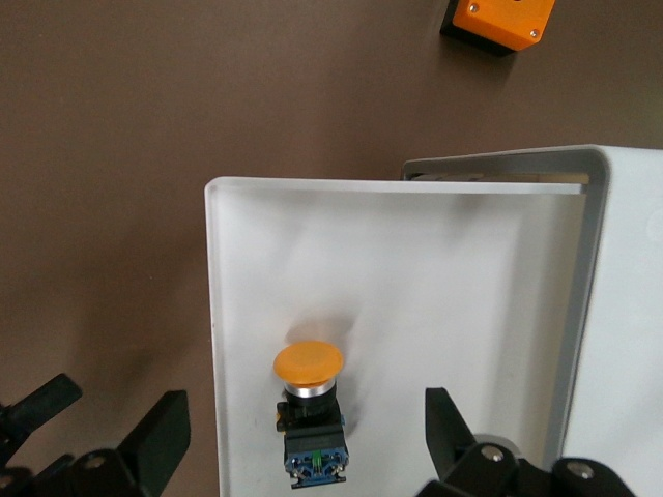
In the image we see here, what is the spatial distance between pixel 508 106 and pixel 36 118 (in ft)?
1.590

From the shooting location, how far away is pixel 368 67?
412mm

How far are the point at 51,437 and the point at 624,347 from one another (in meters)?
0.569

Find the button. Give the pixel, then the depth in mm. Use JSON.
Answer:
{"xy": [308, 408], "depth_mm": 221}

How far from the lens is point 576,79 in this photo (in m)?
0.443

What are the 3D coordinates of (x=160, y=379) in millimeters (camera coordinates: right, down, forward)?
(-202, 150, 463)

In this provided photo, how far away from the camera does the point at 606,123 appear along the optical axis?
1.509ft

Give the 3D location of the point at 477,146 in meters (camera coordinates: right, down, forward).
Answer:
(0.160, -0.116, 0.447)

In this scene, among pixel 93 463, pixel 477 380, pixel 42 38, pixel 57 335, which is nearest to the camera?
pixel 93 463

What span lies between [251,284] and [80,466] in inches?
5.31

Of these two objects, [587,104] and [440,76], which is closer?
[440,76]

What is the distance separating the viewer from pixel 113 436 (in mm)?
471

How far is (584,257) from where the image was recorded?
0.578 ft

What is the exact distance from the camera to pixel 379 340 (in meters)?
0.245

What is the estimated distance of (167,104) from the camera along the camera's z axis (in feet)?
1.302

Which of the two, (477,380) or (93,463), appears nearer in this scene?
(93,463)

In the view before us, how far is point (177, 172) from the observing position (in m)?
0.414

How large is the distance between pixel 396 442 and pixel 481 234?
0.149 metres
